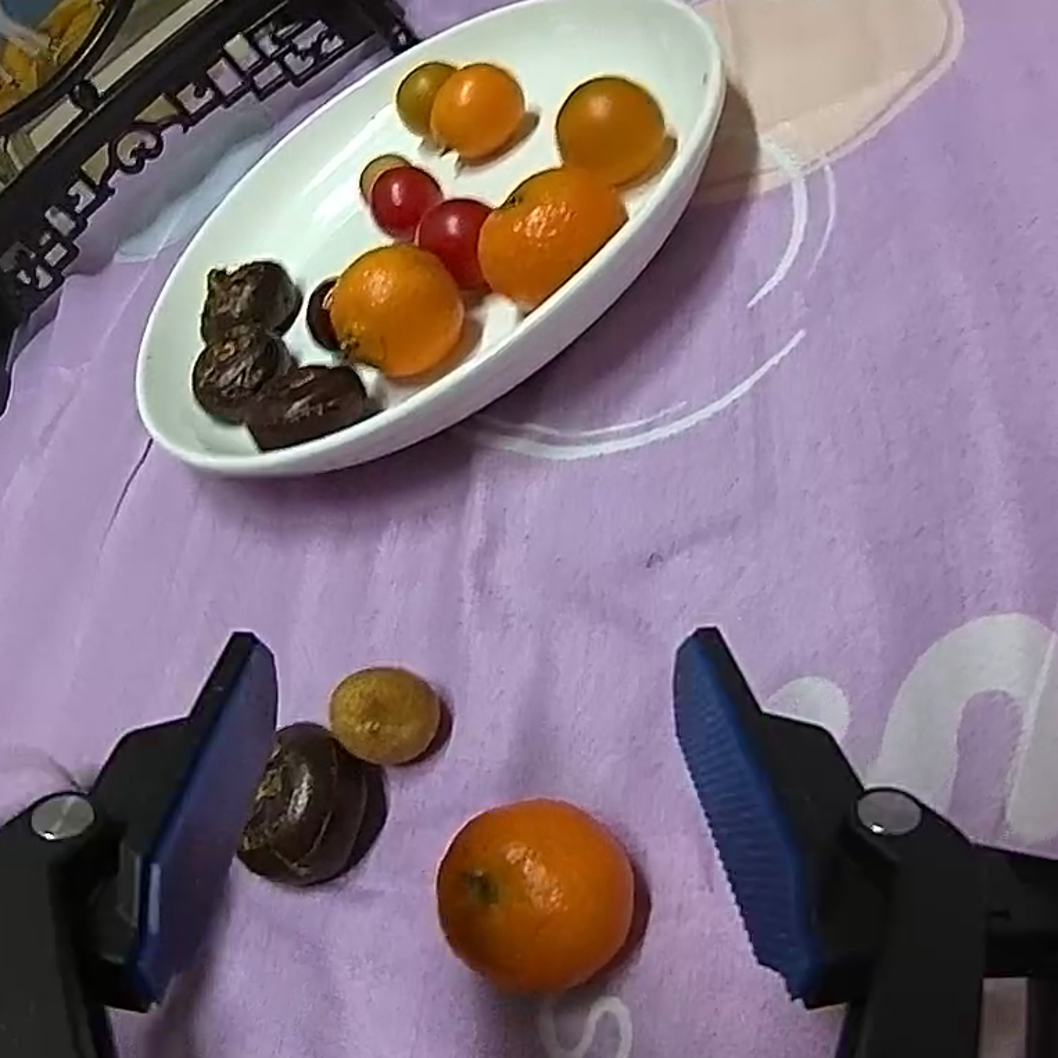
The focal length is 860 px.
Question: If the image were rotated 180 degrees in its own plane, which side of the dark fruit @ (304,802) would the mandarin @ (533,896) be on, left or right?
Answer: left

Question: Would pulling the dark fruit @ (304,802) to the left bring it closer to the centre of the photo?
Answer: no

